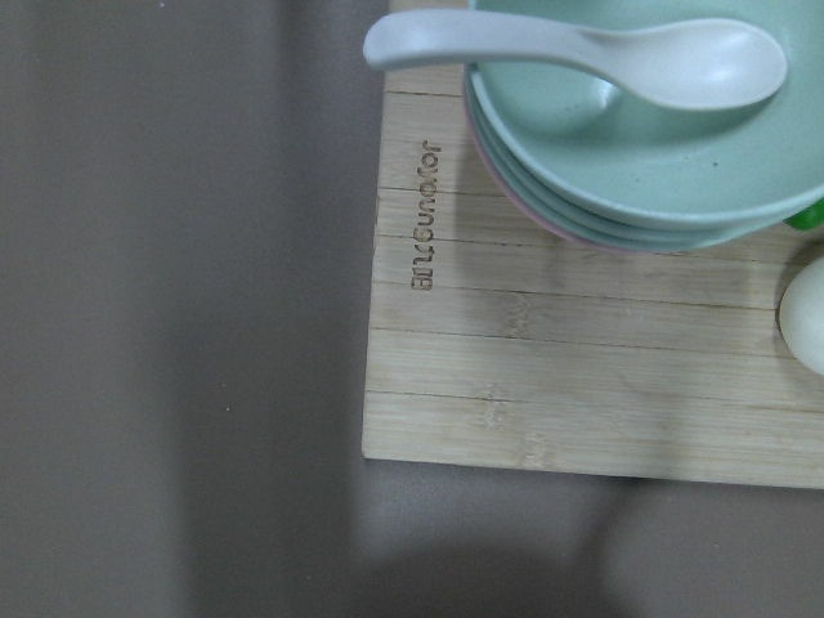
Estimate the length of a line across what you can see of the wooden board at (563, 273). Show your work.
Actual span: about 19.6 cm
Edge pixels: (373, 261), (784, 287)
Apparent span = sqrt((784 - 373)^2 + (287 - 261)^2) = 412 px
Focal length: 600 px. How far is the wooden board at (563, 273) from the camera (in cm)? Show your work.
Depth = focal length * actual span / apparent span = 600 * 19.6 / 412 = 28.5 cm
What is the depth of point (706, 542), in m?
0.30
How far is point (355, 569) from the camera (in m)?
0.31
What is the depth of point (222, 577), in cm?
30.7
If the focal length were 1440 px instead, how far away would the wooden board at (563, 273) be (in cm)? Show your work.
Depth = focal length * actual span / apparent span = 1440 * 19.6 / 412 = 68.5 cm
